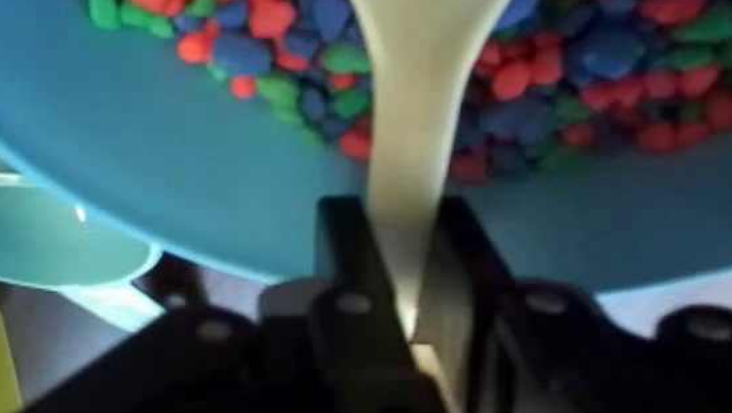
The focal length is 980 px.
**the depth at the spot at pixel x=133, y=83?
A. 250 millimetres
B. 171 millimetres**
B

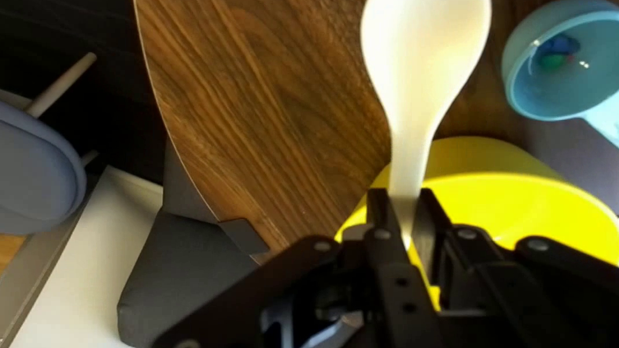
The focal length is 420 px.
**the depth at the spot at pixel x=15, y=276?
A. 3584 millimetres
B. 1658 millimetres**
B

